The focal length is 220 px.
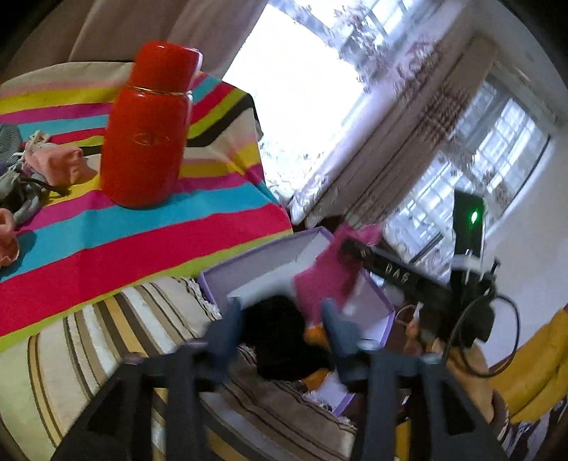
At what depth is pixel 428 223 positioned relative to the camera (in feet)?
5.031

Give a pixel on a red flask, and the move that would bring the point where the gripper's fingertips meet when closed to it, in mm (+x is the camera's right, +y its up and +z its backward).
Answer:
(149, 134), offset (-152, 161, -67)

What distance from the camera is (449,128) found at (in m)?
1.023

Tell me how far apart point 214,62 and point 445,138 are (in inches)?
59.01

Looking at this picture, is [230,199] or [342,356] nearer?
[342,356]

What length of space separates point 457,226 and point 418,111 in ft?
5.275

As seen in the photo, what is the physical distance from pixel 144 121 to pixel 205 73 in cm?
50.7

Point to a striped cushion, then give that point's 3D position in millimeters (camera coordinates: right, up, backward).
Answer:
(106, 337), at (-118, -64, -103)

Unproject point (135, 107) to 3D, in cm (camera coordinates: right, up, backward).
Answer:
(-16.2, 15.3, -16.8)

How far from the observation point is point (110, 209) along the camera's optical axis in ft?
0.769

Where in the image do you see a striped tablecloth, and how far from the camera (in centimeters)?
[142,240], 23.6 centimeters

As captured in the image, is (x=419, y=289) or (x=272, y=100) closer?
(x=419, y=289)

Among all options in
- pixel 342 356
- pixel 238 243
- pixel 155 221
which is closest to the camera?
pixel 342 356

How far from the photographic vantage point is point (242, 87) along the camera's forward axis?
26.12 inches

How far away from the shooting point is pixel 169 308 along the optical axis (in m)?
0.153

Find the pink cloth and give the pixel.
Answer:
[326, 279]

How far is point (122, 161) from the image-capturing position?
7.96 inches

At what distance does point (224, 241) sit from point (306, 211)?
1.064 m

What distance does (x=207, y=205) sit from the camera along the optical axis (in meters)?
0.339

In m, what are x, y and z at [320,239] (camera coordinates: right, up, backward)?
(0.085, 0.009, -0.458)

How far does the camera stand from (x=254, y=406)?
119mm
